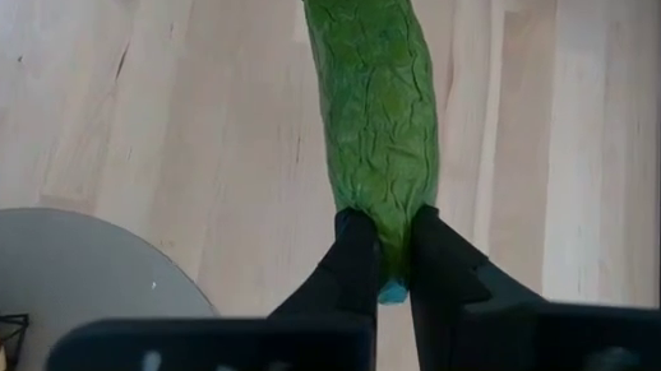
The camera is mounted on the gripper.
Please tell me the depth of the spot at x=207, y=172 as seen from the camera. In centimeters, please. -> Looks like 34.9 centimeters.
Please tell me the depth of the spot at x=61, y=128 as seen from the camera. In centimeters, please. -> Looks like 35.0 centimeters.
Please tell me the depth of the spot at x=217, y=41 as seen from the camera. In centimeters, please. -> Looks like 36.3 centimeters.
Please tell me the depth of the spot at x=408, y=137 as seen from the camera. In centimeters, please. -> Looks like 10.3 centimeters.
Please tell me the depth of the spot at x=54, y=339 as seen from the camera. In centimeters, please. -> Looks like 32.5 centimeters.
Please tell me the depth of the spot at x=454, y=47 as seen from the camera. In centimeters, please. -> Looks like 36.8 centimeters.
